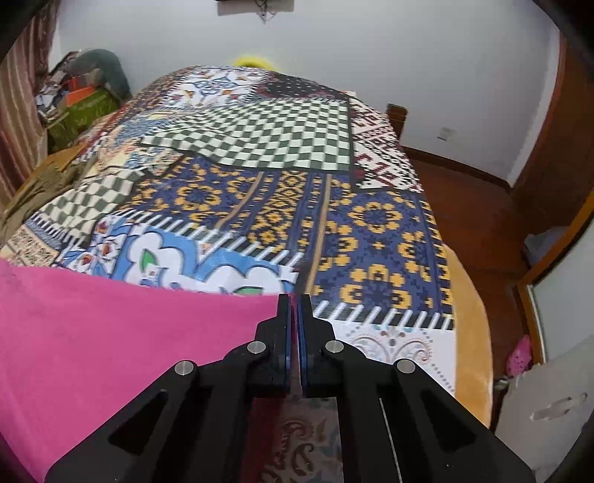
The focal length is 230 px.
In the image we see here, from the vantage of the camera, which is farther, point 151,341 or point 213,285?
point 213,285

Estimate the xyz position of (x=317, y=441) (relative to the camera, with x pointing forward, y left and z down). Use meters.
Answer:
(0.083, -0.014, 0.097)

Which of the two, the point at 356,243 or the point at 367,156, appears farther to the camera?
the point at 367,156

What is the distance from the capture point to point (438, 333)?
0.357 feet

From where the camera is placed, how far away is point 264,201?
19.5cm

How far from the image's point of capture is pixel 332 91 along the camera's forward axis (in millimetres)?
348

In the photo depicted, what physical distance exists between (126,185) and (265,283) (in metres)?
0.177

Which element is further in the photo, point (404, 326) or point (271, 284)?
point (271, 284)

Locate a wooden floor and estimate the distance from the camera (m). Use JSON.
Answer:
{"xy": [479, 208], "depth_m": 1.096}

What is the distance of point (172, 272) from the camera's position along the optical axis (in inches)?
5.38

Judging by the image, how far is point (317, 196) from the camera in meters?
0.198

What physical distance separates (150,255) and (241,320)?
86mm

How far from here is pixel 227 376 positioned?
2.43 inches

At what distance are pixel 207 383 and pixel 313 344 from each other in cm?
4.1

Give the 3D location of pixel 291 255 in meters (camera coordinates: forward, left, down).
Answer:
(0.151, -0.001, 0.006)

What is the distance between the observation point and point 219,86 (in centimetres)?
40.2

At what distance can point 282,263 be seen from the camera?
0.486ft

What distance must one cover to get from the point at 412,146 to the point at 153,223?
159.9 cm
